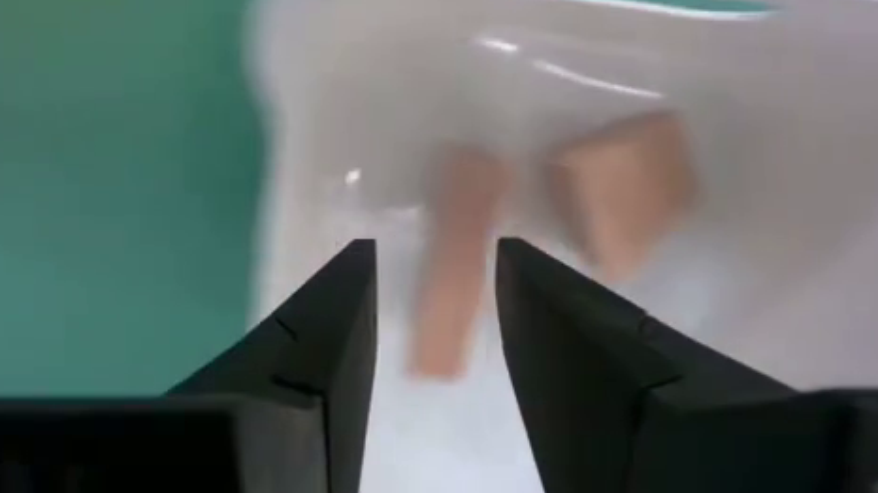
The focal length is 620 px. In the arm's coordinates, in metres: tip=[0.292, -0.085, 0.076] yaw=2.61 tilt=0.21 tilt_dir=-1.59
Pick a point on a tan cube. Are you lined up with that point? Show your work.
Tan cube: pixel (622, 190)
Spot straight below the gripper: (453, 200)
Offset right in the image ≈ 0.042 m
Offset up in the image ≈ 0.005 m
Image right, in the arm's axes = (cos(yaw), sin(yaw)) = (cos(2.61), sin(2.61)) = (-0.862, 0.507)
Image up, in the arm's axes = (-sin(yaw), cos(yaw)) = (-0.507, -0.862)
Move = offset right * image right + offset up * image up = 0.042 * (-0.862, 0.507) + 0.005 * (-0.507, -0.862) = (-0.039, 0.017) m
Goal = tip + move = (0.292, -0.085) + (-0.039, 0.017) = (0.253, -0.068) m
Distance to move = sqrt((-0.039)^2 + 0.017^2) = 0.043 m
Lined up (within 0.02 m)? 0.043 >= 0.02, so no
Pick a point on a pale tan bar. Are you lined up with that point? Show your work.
Pale tan bar: pixel (451, 275)
Spot straight below the gripper: (453, 200)
Offset right in the image ≈ 0.000 m
Offset up in the image ≈ -0.021 m
Image right, in the arm's axes = (cos(yaw), sin(yaw)) = (cos(2.61), sin(2.61)) = (-0.862, 0.507)
Image up, in the arm's axes = (-sin(yaw), cos(yaw)) = (-0.507, -0.862)
Move = offset right * image right + offset up * image up = 0.000 * (-0.862, 0.507) + (-0.021) * (-0.507, -0.862) = (0.011, 0.018) m
Goal = tip + move = (0.292, -0.085) + (0.011, 0.018) = (0.303, -0.067) m
Distance to move = sqrt(0.011^2 + 0.018^2) = 0.021 m
Lined up (within 0.02 m)? 0.021 >= 0.02, so no
